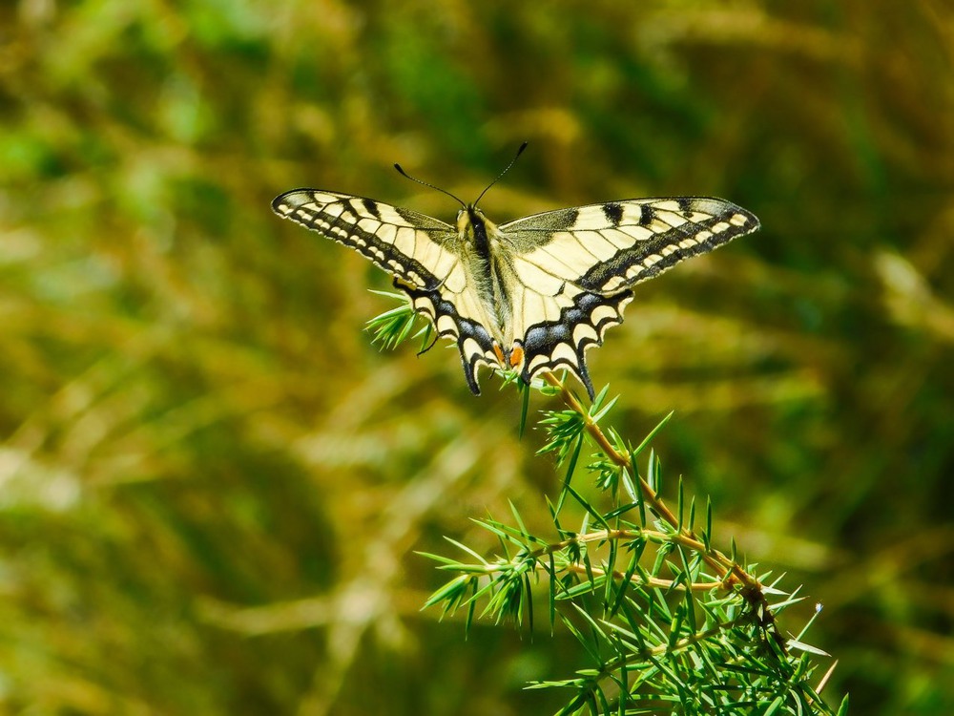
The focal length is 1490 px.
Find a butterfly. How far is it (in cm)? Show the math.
Pixel: (524, 265)
Opposite edges: (272, 208), (756, 227)
Size in the image = √((756 - 272)² + (227 - 208)²) = 484 px
True size ≈ 7.2 cm
Distance = focal length × true size / size in the image = 1490 × 7.2 / 484 = 22.2 cm
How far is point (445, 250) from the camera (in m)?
0.234
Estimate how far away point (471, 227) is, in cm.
23.6
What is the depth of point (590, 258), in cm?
22.7
